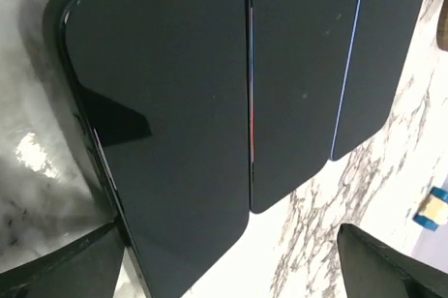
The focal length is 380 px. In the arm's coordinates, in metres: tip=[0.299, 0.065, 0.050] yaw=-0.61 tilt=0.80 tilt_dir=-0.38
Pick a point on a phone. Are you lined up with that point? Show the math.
Phone: at (165, 112)
Going straight down, the gripper lands at: (182, 195)
Error right in the image ≈ -0.003 m
Error up in the image ≈ 0.042 m
Image right, in the arm's axes = (cos(yaw), sin(yaw)) = (cos(-0.61), sin(-0.61)) = (0.820, -0.573)
Image up, in the arm's axes = (-sin(yaw), cos(yaw)) = (0.573, 0.820)
Move = error right · image right + error up · image up = -0.003 · (0.820, -0.573) + 0.042 · (0.573, 0.820) = (0.022, 0.036) m
New position = tip + move = (0.299, 0.065) + (0.022, 0.036) = (0.321, 0.101) m
Distance to move = √(0.022² + 0.036²) = 0.042 m
Lined up (within 0.02 m)? 0.042 ≥ 0.02, so no
